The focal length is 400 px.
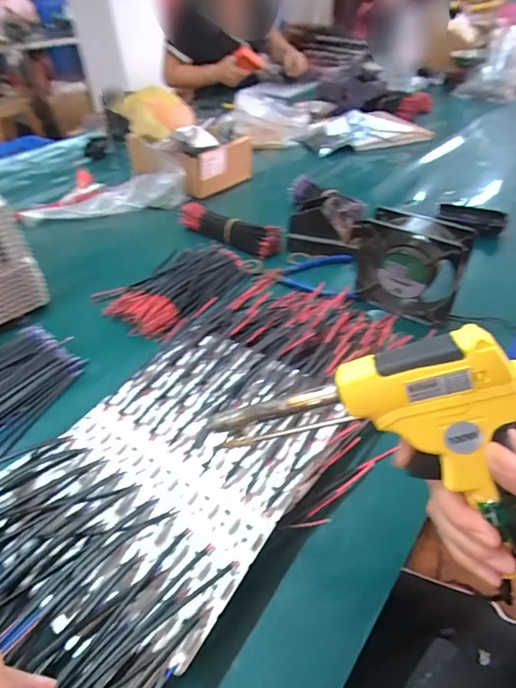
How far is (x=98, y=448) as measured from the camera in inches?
13.55

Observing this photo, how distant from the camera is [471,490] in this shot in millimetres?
221

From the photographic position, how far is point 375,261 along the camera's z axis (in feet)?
1.68

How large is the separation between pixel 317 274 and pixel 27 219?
21.54 inches

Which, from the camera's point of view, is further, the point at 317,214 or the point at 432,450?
the point at 317,214

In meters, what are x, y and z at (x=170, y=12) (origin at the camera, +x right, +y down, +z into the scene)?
(-0.320, -1.212, 1.479)

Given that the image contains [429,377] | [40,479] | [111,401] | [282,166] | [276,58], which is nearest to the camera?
[429,377]

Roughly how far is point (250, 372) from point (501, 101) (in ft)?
4.74

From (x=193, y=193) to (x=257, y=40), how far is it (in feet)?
5.18

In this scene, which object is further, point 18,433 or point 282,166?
point 282,166

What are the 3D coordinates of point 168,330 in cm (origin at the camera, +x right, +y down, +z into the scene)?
(-11.5, -1.7, 52.1)

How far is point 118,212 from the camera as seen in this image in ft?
2.58

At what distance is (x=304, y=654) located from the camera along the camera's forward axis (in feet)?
0.90

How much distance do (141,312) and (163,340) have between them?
0.175 ft

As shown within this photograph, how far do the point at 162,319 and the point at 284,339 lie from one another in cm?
18.0

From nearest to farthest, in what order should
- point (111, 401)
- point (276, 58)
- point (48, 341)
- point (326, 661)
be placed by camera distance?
point (326, 661) → point (111, 401) → point (48, 341) → point (276, 58)

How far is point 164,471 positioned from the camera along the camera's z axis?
32.4 cm

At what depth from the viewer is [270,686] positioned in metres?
0.26

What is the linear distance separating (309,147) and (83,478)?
1.01 meters

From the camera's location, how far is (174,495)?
311 mm

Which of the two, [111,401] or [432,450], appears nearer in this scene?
[432,450]

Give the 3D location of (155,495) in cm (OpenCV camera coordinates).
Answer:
(-7.8, 11.6, 30.9)

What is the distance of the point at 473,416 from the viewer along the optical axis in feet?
0.68
